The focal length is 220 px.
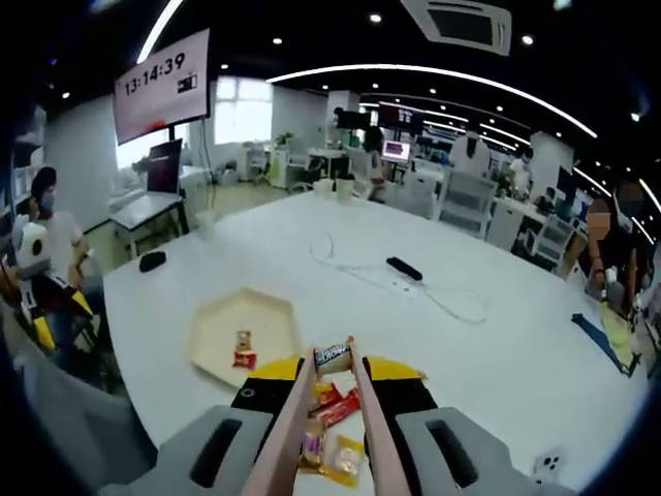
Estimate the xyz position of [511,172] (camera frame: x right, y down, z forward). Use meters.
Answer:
(2.854, -1.351, 2.445)

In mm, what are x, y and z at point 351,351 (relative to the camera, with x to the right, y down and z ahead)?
(10, 55, 117)

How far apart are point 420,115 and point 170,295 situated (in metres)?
3.008

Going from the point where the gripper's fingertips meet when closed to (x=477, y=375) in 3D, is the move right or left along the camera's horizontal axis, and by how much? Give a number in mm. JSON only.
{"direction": "right", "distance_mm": 261}

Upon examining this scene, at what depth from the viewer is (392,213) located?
3.250 feet

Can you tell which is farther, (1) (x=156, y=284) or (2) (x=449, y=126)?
(2) (x=449, y=126)

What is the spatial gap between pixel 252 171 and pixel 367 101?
13.454 feet

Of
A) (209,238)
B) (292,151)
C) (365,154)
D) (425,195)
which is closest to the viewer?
(209,238)

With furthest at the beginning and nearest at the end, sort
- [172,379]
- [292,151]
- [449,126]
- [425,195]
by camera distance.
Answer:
[449,126]
[292,151]
[425,195]
[172,379]

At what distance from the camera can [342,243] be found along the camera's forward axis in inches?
27.21

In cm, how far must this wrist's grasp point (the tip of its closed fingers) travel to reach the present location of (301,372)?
5.1

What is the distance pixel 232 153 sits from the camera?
4241 mm

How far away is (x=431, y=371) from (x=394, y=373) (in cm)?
32.1

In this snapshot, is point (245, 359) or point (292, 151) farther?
point (292, 151)

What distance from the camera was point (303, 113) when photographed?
16.756ft

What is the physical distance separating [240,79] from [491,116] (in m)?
6.289

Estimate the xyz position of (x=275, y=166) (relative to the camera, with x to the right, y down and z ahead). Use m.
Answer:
(-1.098, -1.679, 3.772)

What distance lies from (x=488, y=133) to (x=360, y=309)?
259.36 inches

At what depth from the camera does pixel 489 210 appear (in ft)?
4.692

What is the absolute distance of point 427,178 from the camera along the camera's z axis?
92.34 inches

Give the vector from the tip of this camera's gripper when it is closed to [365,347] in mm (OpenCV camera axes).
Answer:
(45, 108, 237)

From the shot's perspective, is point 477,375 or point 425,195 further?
point 425,195

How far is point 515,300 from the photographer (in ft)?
1.618

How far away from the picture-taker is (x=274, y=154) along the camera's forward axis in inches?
144.73

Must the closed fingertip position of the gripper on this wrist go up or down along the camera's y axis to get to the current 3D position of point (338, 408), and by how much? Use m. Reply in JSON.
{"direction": "down", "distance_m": 0.158}

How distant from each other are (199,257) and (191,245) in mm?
98

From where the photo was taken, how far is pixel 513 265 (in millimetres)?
682
